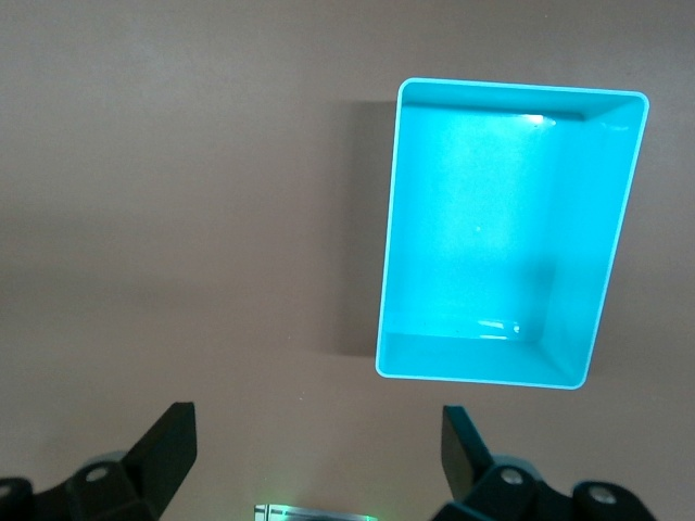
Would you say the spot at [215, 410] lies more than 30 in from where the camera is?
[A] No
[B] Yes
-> A
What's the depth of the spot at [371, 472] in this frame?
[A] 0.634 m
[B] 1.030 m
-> A
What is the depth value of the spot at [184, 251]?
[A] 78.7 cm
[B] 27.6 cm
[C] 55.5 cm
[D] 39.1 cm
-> C
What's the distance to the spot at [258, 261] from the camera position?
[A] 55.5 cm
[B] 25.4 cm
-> A
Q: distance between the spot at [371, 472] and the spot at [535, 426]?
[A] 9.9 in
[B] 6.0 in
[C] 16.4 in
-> A
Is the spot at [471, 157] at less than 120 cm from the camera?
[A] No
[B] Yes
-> B
